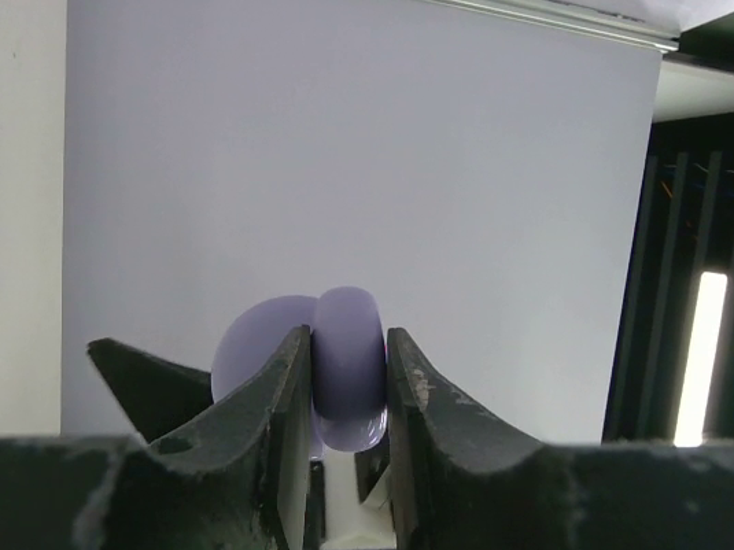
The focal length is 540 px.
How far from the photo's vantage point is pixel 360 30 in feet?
2.508

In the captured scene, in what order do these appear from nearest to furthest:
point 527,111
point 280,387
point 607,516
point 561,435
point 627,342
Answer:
point 607,516, point 280,387, point 527,111, point 561,435, point 627,342

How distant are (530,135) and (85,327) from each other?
2.400 feet

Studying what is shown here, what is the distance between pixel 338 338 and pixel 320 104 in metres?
0.679

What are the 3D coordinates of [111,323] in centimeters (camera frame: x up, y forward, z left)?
(-6.6, 72.2, 34.9)

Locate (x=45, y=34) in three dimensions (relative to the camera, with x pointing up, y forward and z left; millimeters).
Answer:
(240, 520, 321)

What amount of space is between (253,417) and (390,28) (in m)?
0.793

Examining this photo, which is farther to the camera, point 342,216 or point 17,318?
point 342,216

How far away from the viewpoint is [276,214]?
0.769 metres

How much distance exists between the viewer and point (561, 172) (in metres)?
0.906

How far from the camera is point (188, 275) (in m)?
0.744

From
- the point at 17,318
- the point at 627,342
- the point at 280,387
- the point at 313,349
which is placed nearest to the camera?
the point at 280,387

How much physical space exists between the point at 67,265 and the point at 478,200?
60.7 cm

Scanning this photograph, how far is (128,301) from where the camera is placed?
72.4cm

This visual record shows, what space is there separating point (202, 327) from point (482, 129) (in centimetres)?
52.4

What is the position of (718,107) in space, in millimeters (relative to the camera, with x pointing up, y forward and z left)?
(571, 1818, -1197)

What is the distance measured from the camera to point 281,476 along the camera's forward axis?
80 mm

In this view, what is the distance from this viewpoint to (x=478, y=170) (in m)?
0.856

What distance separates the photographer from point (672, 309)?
2201 millimetres

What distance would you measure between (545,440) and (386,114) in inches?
25.35

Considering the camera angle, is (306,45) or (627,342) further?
(627,342)

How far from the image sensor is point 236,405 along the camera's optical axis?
0.299 ft

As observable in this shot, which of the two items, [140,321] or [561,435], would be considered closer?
[140,321]
